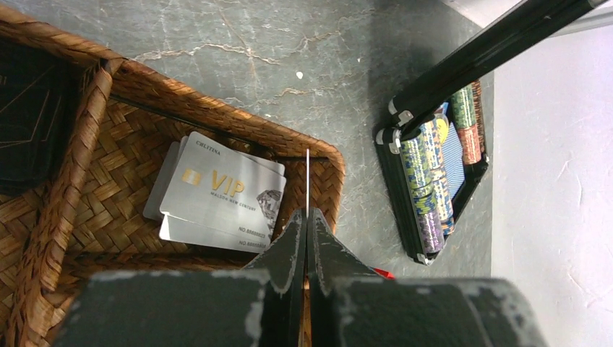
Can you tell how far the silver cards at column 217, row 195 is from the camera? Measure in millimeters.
about 208 mm

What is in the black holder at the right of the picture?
It holds several colourful patterned cylinders that look like wrapped rolls or batteries.

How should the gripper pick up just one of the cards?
Pinch the top card gently by its edges.

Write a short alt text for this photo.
A black gripper reaches over a woven basket of silver cards on a cracked grey surface.

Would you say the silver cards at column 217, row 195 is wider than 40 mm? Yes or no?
yes

